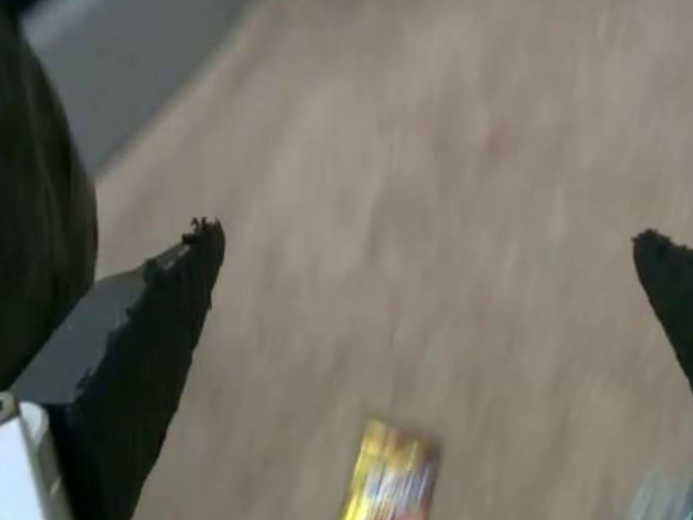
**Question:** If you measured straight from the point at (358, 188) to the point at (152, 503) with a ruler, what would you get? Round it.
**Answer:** ~13 inches

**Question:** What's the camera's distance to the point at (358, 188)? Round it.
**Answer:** ~25 inches

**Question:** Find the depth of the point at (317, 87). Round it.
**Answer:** ~29 inches

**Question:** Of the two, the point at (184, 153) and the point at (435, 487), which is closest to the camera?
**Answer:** the point at (435, 487)

